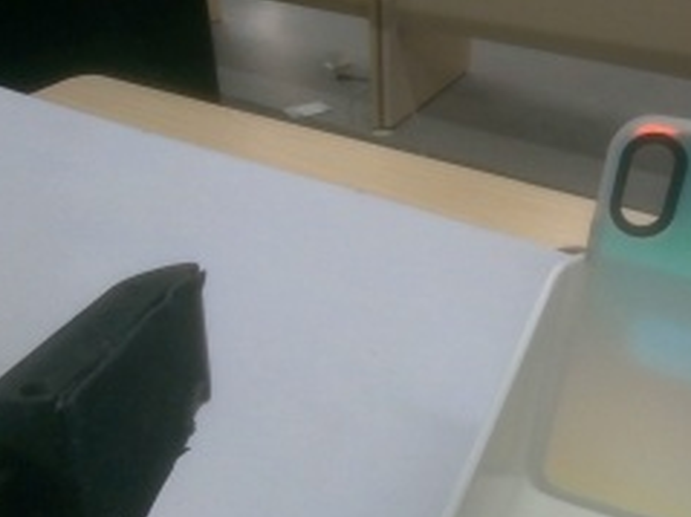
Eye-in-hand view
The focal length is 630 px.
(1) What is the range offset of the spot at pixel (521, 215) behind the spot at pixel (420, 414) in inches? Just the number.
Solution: 5.7
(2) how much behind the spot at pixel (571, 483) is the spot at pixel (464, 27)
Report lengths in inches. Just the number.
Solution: 53.8
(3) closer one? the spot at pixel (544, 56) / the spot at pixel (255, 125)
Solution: spot at pixel (255, 125)
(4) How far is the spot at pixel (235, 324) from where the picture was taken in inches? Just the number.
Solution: 13.2
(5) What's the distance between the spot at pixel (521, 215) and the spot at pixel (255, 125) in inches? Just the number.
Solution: 9.9
